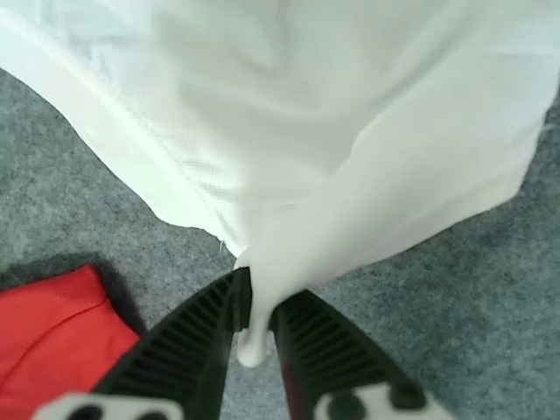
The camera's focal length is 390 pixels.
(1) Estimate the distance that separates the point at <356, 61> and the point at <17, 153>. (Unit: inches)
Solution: The real-world distance between the point at <356, 61> and the point at <17, 153> is approximately 6.0 inches.
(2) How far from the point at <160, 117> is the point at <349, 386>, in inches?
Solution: Measured in 3D, the distance from the point at <349, 386> to the point at <160, 117> is 5.2 inches.
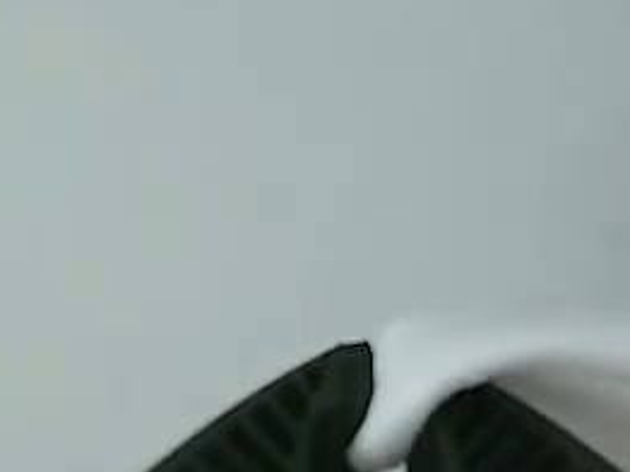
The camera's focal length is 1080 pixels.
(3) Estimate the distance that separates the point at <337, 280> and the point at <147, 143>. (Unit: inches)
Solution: The real-world distance between the point at <337, 280> and the point at <147, 143> is approximately 4.2 inches.
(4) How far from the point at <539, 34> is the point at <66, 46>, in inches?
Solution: Measured in 3D, the distance from the point at <66, 46> to the point at <539, 34> is 8.2 inches.
